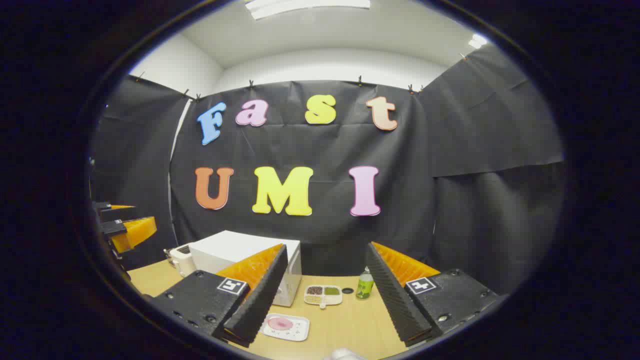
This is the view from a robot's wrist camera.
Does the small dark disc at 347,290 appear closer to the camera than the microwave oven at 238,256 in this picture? no
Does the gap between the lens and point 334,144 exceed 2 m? no
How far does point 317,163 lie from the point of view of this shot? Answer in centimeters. 88.0
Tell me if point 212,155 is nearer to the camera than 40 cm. no
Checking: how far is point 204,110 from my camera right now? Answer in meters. 0.861
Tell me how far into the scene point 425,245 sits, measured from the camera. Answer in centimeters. 77.5
